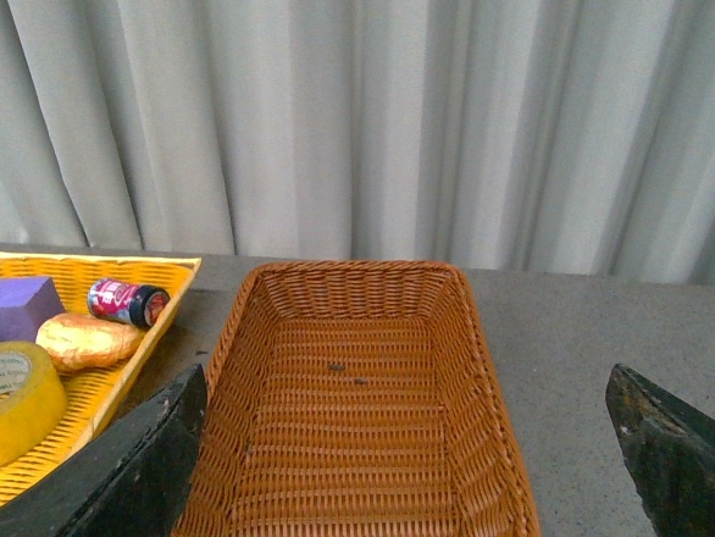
How much distance lies between the brown basket at column 228, row 371 and the point at column 280, row 188, point to point, in millimetres? -> 308
Tell me the distance from the viewpoint to the point at column 280, row 188. In millimetres, please. -> 659
Determine whether the point at column 587, row 331 is positioned farther from the camera than the point at column 233, row 225. Return a boolean. -> False
Tell me if the point at column 370, row 418 is nearer to the camera than 200 mm. Return a boolean. -> False
In this picture, how far from the camera is the brown basket at column 228, row 371, in millimetres? -> 423
Can you see whether the point at column 315, row 281 or the tape at column 1, row 407 is farther from the camera? -> point at column 315, row 281
Would you say the point at column 99, row 310 lies more than 200 mm from where the camera is? Return a boolean. -> True
